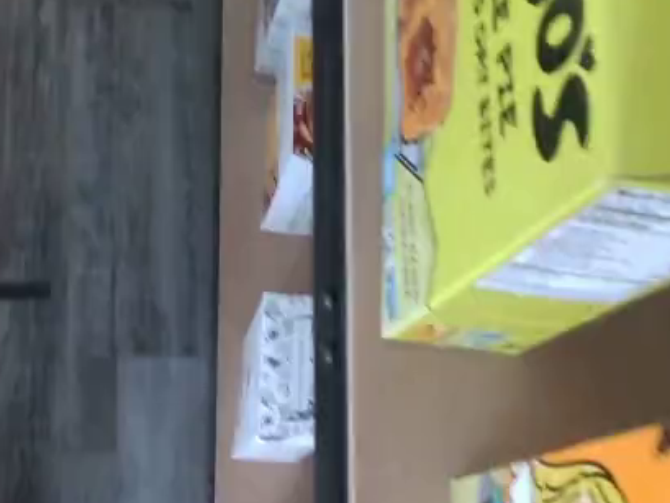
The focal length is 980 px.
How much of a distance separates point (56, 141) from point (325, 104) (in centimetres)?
75.9

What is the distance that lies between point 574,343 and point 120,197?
0.81 m

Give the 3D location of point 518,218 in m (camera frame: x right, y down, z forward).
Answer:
(0.042, -0.007, 0.228)

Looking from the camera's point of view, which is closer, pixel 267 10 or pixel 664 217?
pixel 664 217

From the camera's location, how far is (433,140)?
0.29 metres

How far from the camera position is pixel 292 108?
2.770 feet

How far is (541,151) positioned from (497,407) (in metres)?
0.13

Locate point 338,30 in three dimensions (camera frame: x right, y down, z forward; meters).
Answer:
(0.001, -0.083, 0.383)

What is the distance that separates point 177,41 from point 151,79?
0.06m

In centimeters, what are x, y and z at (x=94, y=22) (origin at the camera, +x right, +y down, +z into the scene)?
(-27.1, -25.6, 113.5)

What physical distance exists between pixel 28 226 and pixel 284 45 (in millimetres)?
335

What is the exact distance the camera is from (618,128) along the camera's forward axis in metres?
0.19

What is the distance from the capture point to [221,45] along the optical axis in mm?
1074

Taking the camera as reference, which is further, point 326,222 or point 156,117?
point 156,117

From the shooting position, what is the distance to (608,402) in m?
0.34

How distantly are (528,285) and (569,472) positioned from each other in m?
0.05

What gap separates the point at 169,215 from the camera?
1.08 meters

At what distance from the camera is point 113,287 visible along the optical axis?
3.424ft

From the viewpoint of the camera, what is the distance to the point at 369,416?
0.32 m

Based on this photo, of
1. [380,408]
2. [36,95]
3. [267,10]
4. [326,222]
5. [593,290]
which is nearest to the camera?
[593,290]

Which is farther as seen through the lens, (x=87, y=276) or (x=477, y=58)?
(x=87, y=276)

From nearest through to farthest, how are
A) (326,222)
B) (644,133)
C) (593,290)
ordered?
(644,133) → (593,290) → (326,222)

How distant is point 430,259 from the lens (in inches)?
11.13
